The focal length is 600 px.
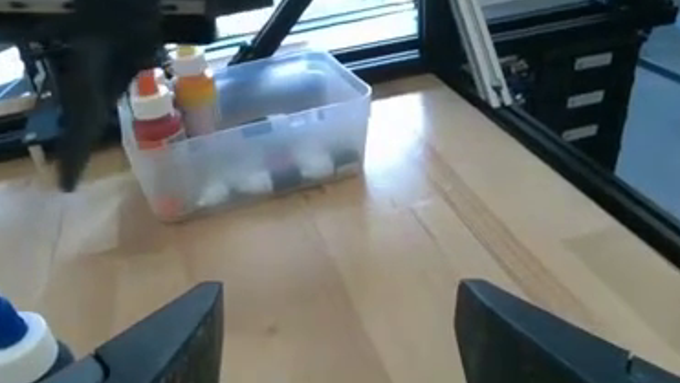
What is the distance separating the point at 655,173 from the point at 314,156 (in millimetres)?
1940

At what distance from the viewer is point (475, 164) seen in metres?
0.479

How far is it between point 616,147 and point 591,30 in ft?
0.521

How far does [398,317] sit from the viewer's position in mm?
343

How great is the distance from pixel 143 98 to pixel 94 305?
0.458 ft

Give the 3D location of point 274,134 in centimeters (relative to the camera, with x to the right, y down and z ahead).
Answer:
(-4.8, -4.0, 42.4)

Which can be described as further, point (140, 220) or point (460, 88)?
point (460, 88)

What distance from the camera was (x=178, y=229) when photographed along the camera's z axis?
0.426 meters

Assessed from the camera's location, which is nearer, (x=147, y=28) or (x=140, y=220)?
(x=147, y=28)

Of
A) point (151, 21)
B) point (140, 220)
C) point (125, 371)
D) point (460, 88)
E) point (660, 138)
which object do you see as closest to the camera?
point (125, 371)

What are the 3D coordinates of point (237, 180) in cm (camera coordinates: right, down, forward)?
(-7.6, -0.8, 43.2)

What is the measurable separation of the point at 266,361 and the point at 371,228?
0.434 feet

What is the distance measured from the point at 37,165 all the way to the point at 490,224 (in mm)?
396

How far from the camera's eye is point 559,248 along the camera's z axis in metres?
0.387

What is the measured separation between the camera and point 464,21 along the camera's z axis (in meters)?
0.574

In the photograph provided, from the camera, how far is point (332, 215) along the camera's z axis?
431 millimetres

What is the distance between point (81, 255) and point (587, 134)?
0.580 m

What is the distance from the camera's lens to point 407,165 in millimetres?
483

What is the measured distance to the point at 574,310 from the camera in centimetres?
34.1

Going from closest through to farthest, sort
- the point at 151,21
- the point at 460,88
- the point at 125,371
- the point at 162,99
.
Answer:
the point at 125,371, the point at 151,21, the point at 162,99, the point at 460,88

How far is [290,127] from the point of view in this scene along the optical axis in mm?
427

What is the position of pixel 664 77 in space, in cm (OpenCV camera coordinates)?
(142.9, -50.2, 275.7)

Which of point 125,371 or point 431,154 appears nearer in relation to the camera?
point 125,371
